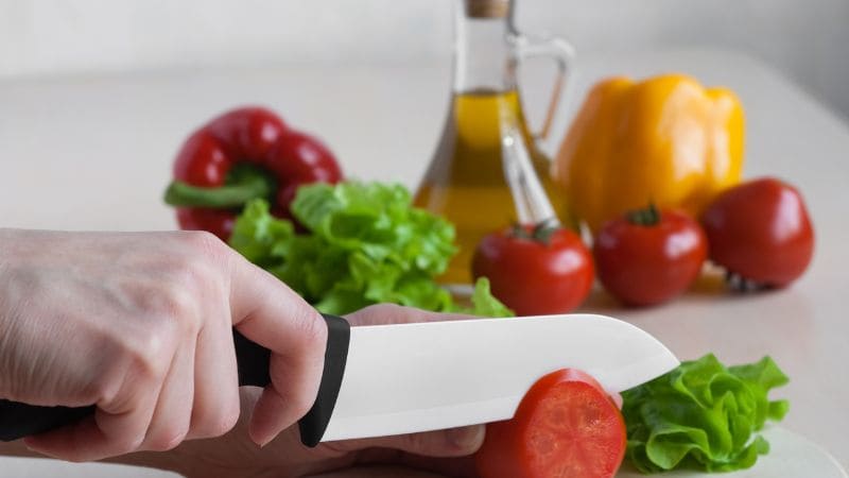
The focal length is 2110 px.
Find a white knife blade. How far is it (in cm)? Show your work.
Position in the image: (478, 369)
Endpoints: (341, 391), (656, 340)
Apparent size = √((656 - 341)² + (391 - 340)²) = 319 px
Real size ≈ 12.3 cm
Depth = focal length × real size / apparent size = 2110 × 12.3 / 319 = 81.4 cm
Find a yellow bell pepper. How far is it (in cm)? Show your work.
Position in the image: (650, 147)
Endpoints: (556, 174), (743, 121)
Apparent size = √((743 - 556)² + (174 - 121)²) = 194 px
Real size ≈ 10.8 cm
Depth = focal length × real size / apparent size = 2110 × 10.8 / 194 = 117.5 cm
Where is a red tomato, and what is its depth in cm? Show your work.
Position in the image: (535, 269)
Endpoints: (473, 257), (591, 280)
Apparent size = √((591 - 473)² + (280 - 257)²) = 120 px
Real size ≈ 6.0 cm
Depth = focal length × real size / apparent size = 2110 × 6.0 / 120 = 105.5 cm
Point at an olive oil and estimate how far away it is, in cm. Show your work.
Position in the image: (478, 171)
Endpoints: (456, 282), (495, 90)
Apparent size = √((495 - 456)² + (282 - 90)²) = 196 px
Real size ≈ 10.1 cm
Depth = focal length × real size / apparent size = 2110 × 10.1 / 196 = 108.7 cm
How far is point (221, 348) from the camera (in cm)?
72.8
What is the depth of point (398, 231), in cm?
102.9
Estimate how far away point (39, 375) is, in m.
0.695
